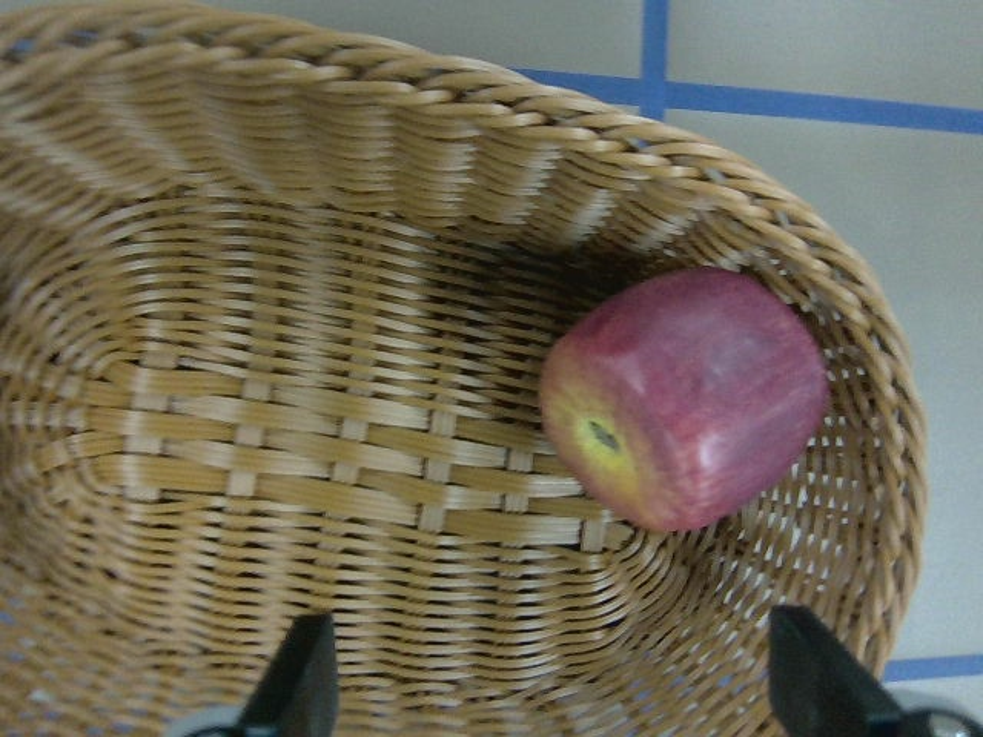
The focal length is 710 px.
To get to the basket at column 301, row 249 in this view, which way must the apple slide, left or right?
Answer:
Left
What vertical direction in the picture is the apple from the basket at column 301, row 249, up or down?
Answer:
Down
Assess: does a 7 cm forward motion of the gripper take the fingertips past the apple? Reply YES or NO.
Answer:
YES
